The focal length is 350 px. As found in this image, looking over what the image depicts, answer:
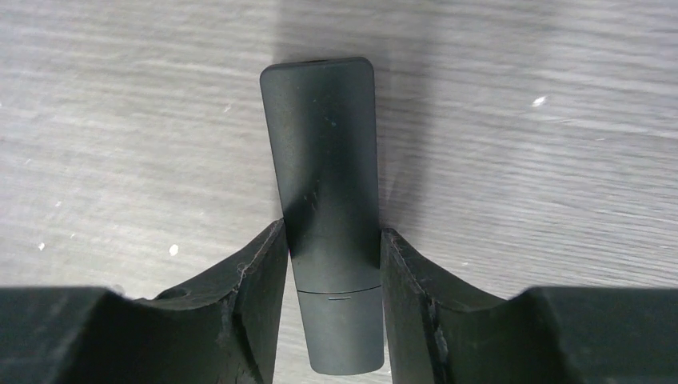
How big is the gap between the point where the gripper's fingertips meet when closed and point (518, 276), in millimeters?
84

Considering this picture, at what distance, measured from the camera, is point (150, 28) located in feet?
0.412

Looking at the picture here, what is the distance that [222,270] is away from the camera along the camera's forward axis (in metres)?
0.091

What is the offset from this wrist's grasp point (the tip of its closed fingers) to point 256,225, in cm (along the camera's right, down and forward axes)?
(-3.6, -0.2, 1.1)

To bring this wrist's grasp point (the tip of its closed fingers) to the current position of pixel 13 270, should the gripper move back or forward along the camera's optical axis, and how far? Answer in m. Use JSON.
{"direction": "forward", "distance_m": 0.051}

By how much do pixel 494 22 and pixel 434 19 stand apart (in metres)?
0.019

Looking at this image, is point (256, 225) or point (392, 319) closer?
point (392, 319)

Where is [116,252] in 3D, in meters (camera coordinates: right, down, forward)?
(-0.119, 0.031, 0.181)

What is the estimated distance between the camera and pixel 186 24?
12.3 centimetres

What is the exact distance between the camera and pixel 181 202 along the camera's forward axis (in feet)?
0.525

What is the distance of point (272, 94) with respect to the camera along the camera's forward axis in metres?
0.117

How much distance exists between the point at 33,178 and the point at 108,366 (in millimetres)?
178

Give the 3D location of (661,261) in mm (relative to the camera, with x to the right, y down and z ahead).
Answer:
(130, 28, 139)

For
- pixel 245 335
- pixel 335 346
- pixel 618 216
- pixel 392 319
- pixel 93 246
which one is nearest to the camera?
pixel 245 335

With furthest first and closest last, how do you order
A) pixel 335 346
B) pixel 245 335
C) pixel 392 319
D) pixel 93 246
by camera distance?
pixel 93 246 > pixel 335 346 > pixel 392 319 > pixel 245 335

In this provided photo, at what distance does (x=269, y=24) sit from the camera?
119 millimetres

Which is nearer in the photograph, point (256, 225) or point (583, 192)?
point (583, 192)

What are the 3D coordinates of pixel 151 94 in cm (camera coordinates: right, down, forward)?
(-7.6, -3.9, 13.8)

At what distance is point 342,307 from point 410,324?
0.226ft

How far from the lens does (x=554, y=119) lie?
12.0 centimetres

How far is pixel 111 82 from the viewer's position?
0.451 ft

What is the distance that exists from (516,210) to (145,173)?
6.32 inches

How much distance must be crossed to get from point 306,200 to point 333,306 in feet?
0.167

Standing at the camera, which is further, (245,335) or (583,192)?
(583,192)

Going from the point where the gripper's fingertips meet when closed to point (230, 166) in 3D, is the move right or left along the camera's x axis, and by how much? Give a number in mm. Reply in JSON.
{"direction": "left", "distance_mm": 44}

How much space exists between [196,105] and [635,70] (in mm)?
154

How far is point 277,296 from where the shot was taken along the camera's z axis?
122 millimetres
